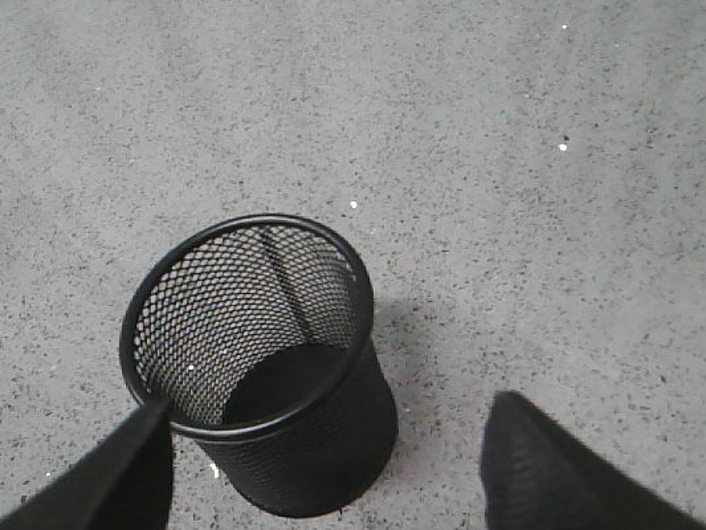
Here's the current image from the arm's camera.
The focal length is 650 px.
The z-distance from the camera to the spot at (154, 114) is 45.6 centimeters.
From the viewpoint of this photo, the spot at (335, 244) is 23.1 centimeters away.
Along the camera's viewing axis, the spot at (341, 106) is 42.8 centimeters out.
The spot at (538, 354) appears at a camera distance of 29.8 centimeters.
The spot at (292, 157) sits 40.6 centimeters from the camera.
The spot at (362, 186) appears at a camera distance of 38.1 centimeters.
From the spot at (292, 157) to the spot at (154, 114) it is 12.0 centimeters.
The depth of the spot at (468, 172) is 37.2 centimeters.
